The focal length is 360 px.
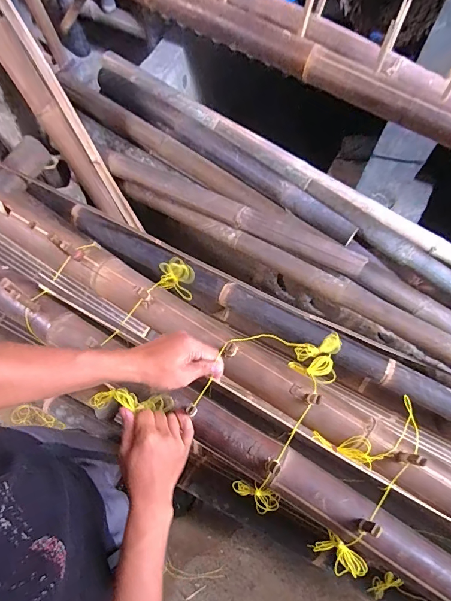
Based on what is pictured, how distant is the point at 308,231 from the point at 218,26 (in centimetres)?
55.3

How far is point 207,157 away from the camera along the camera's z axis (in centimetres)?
146.1

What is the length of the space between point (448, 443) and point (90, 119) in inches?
66.97

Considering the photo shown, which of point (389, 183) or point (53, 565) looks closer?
point (53, 565)

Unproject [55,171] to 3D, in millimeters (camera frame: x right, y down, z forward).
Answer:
(-621, -440, 1483)

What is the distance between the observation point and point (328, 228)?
1.326m

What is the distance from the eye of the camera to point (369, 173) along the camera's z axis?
1779mm

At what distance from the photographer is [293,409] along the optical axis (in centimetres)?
53.7

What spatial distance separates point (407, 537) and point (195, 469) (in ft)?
2.278

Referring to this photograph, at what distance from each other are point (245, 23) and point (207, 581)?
163.9cm

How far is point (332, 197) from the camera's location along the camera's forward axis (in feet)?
4.392

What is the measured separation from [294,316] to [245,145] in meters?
0.724

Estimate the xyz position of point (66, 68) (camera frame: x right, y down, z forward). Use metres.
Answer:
(-0.687, -0.955, 1.859)

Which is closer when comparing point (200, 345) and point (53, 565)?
point (53, 565)

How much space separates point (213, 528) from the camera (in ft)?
4.111

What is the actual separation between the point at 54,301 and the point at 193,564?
1.165 metres

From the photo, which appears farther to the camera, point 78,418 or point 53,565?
point 78,418

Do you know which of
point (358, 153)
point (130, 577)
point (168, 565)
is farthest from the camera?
point (358, 153)

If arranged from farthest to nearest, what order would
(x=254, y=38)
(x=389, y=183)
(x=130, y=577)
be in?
(x=389, y=183) > (x=254, y=38) > (x=130, y=577)

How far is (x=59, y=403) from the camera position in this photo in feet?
3.528

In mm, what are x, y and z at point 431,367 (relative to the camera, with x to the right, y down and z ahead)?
(710, 240, 1205)

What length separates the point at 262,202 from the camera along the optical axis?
54.25 inches

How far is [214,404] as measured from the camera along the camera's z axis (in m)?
0.550
